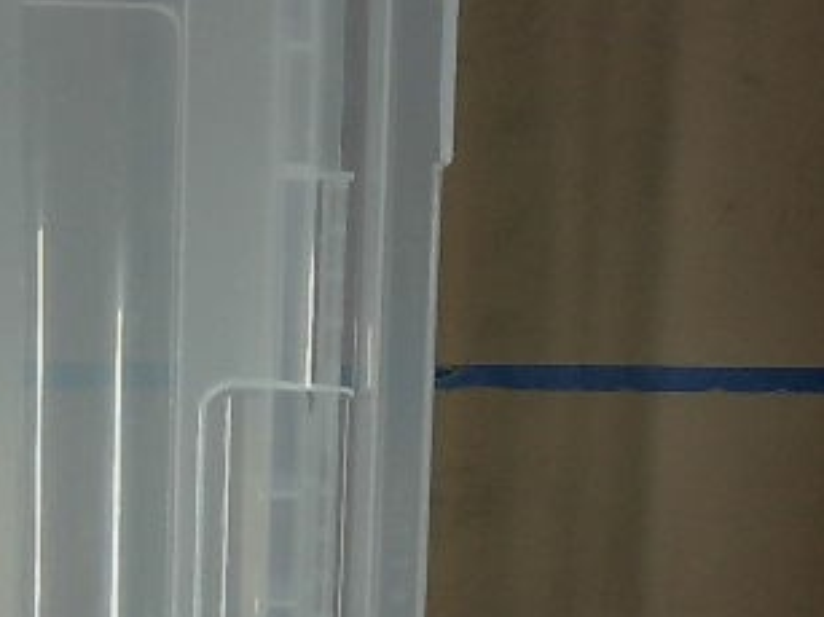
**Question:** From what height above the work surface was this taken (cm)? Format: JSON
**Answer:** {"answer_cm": 47.0}

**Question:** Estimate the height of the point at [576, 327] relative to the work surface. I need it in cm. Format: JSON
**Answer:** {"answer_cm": 0.0}

